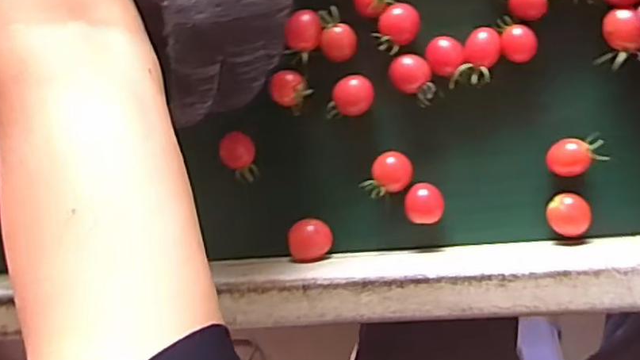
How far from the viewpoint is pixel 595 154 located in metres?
0.379

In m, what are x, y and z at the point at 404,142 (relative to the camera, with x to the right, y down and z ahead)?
(0.062, -0.028, 0.433)

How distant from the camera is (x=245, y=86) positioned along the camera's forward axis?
365mm

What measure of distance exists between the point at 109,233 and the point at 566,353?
84.4cm

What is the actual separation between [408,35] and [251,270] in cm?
19.4

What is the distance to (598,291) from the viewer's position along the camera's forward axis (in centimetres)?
35.7

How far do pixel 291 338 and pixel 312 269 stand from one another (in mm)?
641

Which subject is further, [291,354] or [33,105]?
[291,354]

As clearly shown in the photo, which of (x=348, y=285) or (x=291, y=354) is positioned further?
(x=291, y=354)

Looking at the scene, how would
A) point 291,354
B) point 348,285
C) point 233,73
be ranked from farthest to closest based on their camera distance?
point 291,354
point 348,285
point 233,73

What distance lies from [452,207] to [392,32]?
13.3 cm

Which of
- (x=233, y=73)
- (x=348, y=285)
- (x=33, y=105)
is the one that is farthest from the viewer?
(x=348, y=285)

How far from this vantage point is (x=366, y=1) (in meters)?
0.398

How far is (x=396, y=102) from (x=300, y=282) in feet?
0.463

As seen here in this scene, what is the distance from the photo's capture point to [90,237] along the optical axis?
25.5cm

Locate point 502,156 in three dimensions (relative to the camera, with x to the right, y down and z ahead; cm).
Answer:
(13.4, -1.7, 42.8)

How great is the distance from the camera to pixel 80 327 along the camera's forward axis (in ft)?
0.817

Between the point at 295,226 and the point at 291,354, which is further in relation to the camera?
the point at 291,354

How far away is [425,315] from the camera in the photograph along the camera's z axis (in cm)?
38.6

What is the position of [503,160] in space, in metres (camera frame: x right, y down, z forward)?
(0.135, -0.014, 0.428)

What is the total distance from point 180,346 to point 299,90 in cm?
22.5

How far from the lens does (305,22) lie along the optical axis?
416 mm

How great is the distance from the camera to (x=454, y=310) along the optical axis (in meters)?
0.380
